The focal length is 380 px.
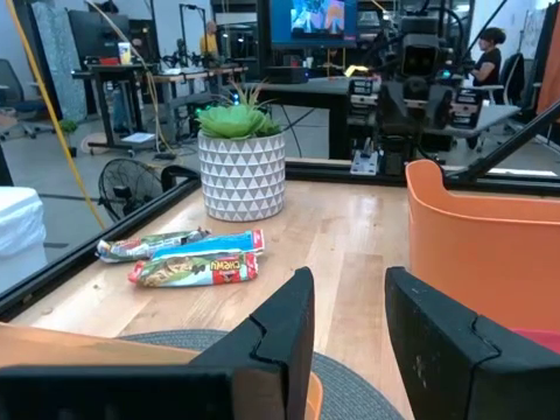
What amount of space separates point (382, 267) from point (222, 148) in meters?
0.272

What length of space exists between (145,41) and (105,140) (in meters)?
1.022

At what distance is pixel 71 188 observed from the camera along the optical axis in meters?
3.300

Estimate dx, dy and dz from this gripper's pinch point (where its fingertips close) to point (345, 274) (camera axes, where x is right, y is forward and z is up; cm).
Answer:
(5.8, 32.7, -5.5)

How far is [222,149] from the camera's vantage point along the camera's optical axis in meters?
0.540

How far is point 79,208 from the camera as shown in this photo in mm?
2891

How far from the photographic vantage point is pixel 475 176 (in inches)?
26.26

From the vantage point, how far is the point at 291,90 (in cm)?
114.1

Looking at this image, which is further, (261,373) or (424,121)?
(424,121)

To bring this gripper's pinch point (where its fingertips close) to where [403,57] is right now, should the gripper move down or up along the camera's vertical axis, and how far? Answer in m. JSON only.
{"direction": "up", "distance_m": 0.227}

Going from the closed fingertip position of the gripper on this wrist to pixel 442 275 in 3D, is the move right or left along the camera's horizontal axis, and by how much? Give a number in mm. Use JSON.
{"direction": "right", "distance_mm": 117}

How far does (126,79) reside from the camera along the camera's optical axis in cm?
364.1

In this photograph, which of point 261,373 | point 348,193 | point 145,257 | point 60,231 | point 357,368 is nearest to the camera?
point 261,373

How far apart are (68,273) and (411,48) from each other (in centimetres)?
50.5

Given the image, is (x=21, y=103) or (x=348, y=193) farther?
(x=21, y=103)

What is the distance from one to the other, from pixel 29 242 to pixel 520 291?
5.039ft

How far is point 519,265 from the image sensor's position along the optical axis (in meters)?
0.278

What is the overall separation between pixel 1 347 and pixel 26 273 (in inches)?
53.09

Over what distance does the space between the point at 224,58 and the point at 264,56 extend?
3693 mm

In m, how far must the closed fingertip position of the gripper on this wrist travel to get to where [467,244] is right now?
0.217

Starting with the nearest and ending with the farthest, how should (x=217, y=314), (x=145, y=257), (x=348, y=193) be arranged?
(x=217, y=314), (x=145, y=257), (x=348, y=193)

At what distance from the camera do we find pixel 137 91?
3.707m

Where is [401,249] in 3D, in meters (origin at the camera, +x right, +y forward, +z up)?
(0.161, 0.485, -0.051)

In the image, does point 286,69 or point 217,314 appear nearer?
point 217,314

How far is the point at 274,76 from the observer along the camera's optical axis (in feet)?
4.009

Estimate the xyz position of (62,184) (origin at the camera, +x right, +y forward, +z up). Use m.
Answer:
(-1.844, 3.369, 0.213)

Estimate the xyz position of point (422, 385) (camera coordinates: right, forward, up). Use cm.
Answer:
(3.0, 7.7, -3.7)
